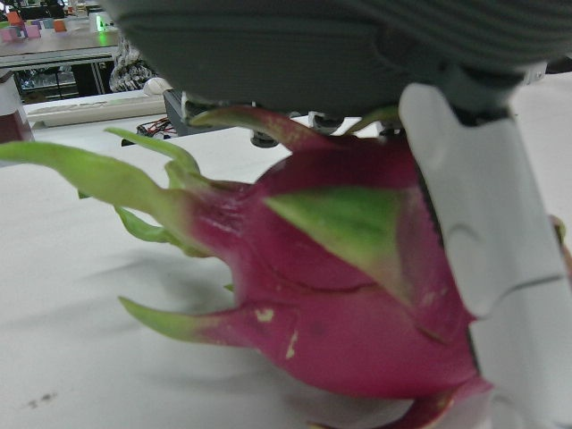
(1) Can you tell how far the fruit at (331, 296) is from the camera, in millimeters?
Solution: Estimated at 120 mm.
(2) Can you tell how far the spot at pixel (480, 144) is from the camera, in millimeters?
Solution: Estimated at 69 mm.
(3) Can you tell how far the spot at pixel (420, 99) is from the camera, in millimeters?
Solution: Estimated at 74 mm.
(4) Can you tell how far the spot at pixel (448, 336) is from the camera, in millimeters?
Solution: Estimated at 118 mm.
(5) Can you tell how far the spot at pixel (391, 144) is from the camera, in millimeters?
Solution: Estimated at 114 mm.
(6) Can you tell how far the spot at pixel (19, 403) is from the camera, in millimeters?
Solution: Estimated at 174 mm.
